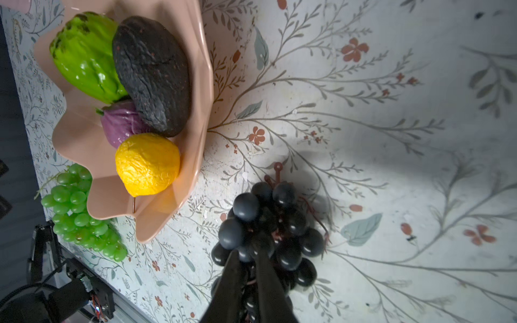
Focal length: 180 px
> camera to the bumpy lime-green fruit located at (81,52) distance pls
Close to 15.0cm.
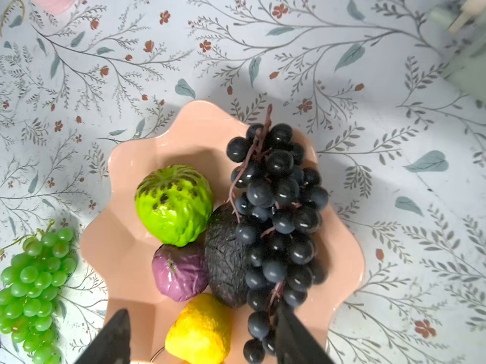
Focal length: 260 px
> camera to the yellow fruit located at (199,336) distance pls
Close to 21.3cm.
